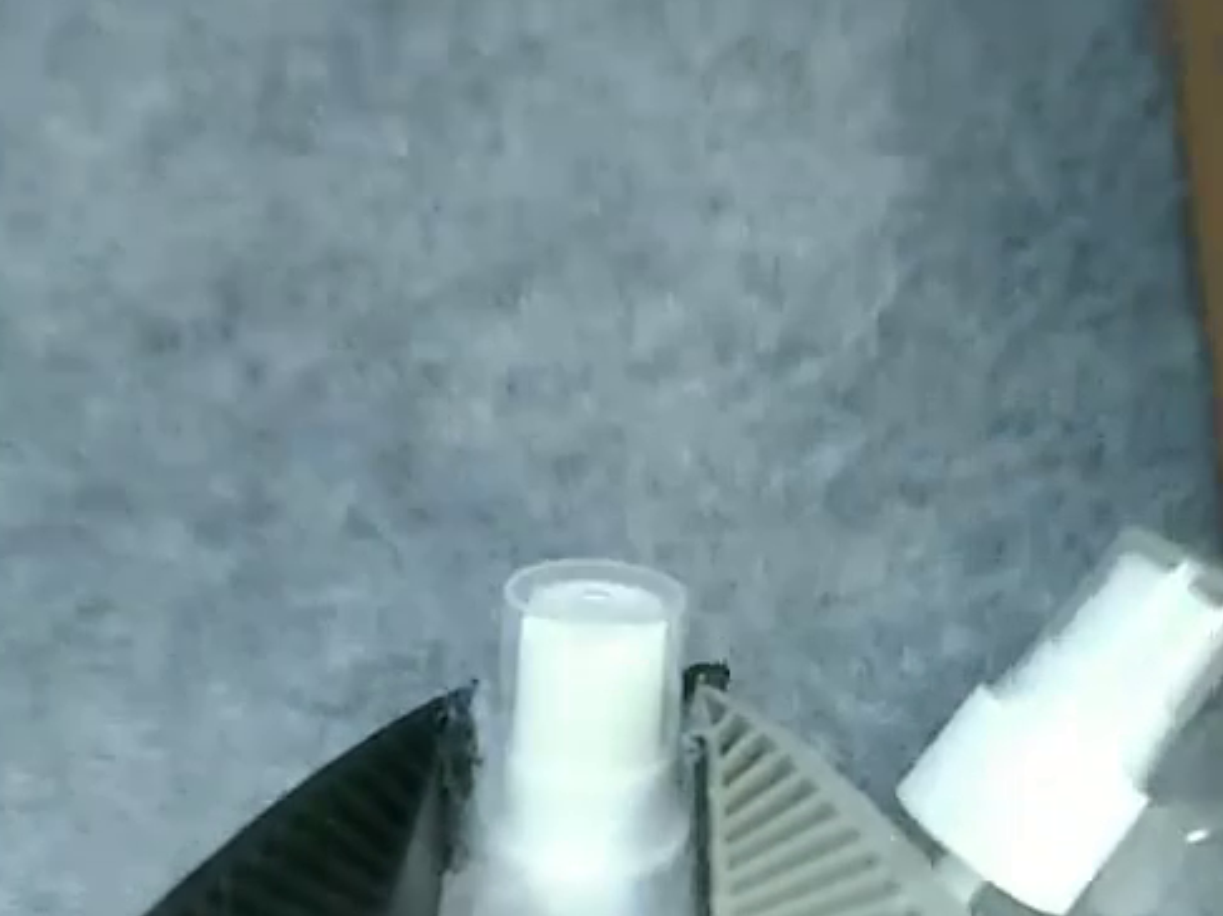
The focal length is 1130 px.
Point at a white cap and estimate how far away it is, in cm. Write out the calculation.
Location: (1027, 786)
Edge pixels: (970, 866), (1203, 566)
Size in pixels = √((1203 - 970)² + (866 - 566)²) = 380 px
Actual size ≈ 4.1 cm
Distance = focal length · actual size / size in pixels = 1130 · 4.1 / 380 = 12.2 cm
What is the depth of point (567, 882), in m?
0.12
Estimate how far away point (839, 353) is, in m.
0.13
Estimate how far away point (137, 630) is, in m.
0.15
